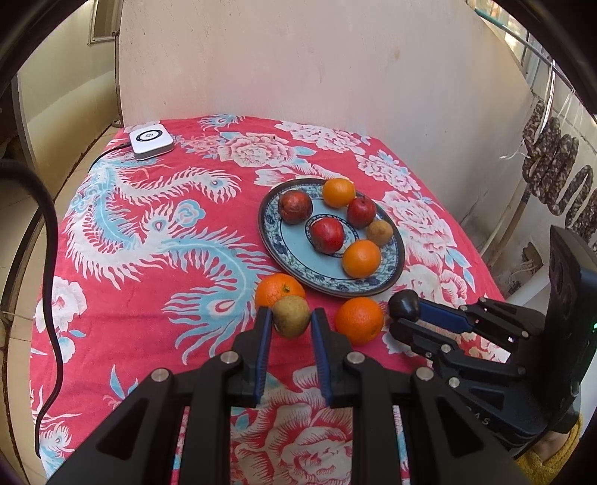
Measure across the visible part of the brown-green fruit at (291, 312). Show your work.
Real size: about 2.4 cm
Endpoints: (289, 295), (295, 337)
Size in the image = sqrt((295 - 289)^2 + (337 - 295)^2) = 42 px
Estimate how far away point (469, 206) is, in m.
0.825
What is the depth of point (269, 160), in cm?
29.1
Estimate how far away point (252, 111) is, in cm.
36.6
